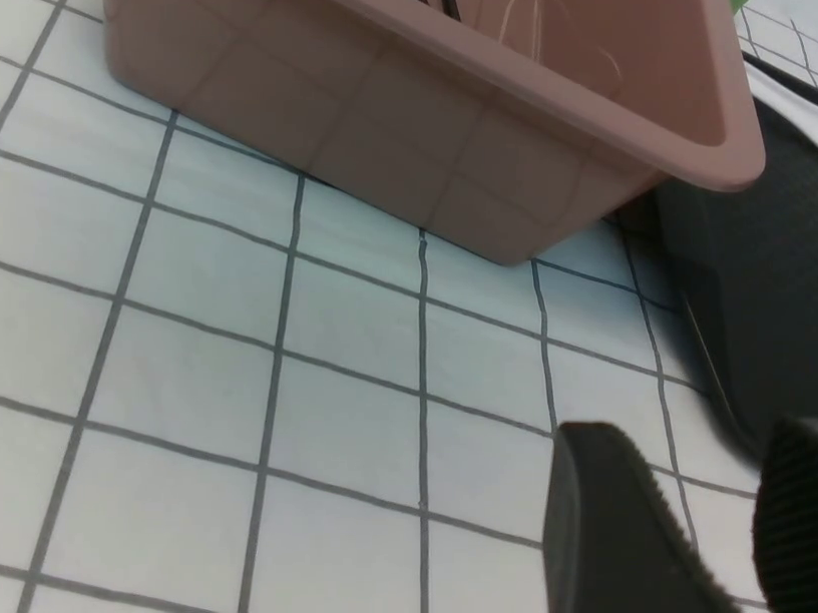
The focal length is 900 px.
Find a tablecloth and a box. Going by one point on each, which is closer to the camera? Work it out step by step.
Tablecloth: at (0, 243), depth ≈ 26.0 cm
Box: at (400, 122), depth ≈ 29.2 cm
Depths: 26.0 < 29.2
Closer to the camera: tablecloth
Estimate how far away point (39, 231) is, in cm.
26.8
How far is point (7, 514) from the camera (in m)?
0.215
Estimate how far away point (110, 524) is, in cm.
22.4
